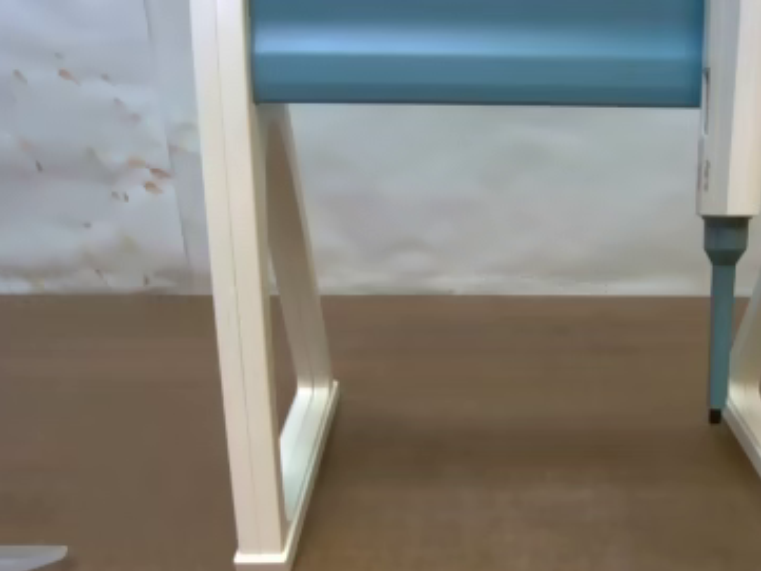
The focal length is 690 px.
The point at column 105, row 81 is one hundred seventy-five millimetres above the table.
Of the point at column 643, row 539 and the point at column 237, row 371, the point at column 643, row 539 is lower.
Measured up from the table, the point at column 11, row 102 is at one hundred fifty-eight millimetres.
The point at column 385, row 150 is one hundred twenty-four millimetres above the table.
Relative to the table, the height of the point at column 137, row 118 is one hundred forty-eight millimetres.
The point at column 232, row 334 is one hundred seventeen millimetres above the table.
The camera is two hundred forty-nine millimetres above the table.
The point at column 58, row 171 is one hundred six millimetres above the table.
